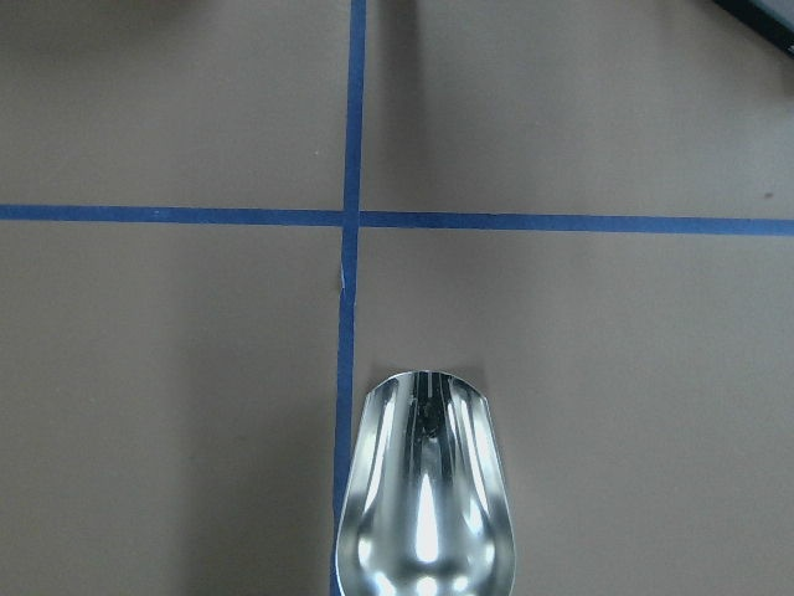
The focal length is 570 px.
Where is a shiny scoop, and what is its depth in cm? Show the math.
Pixel: (424, 498)
Opposite edges: (347, 483), (504, 483)
Size in the image = 504 - 347 = 157 px
Real size: about 9.0 cm
Distance = focal length * real size / size in the image = 570 * 9.0 / 157 = 32.7 cm
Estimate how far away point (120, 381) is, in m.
0.358
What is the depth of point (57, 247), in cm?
36.3
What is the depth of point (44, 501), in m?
0.355
